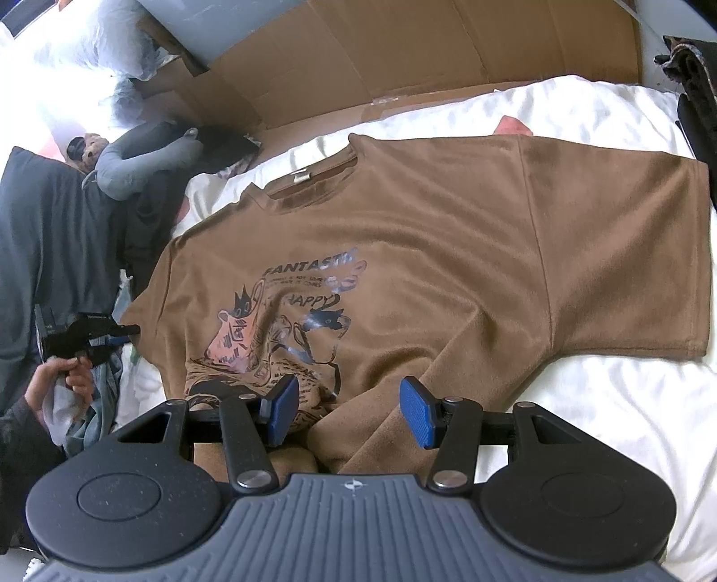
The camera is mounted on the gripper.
Of the grey U-shaped travel neck pillow at 134,165 and the rumpled white cotton sheet at 582,403, the shallower in depth is the rumpled white cotton sheet.
The front-to-back separation from the spot at pixel 267,348 back to the small brown plush toy at 91,146 is 10.2 inches.
The spot at pixel 365,255 is at a depth of 13.0 inches.
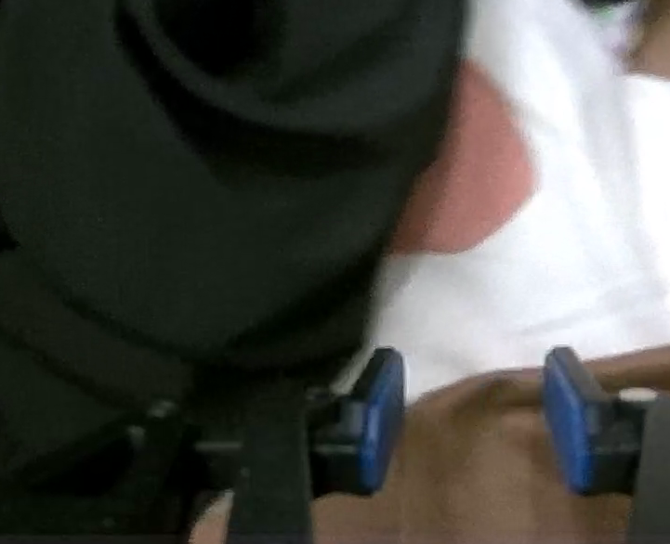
Of the spot at pixel 273,185 and the spot at pixel 506,344, the shallower in depth is the spot at pixel 273,185.
The front-to-back separation from the spot at pixel 244,517 back to the spot at pixel 582,128 is 5.3 inches.
The spot at pixel 11,172 is at a depth of 7.4 inches.
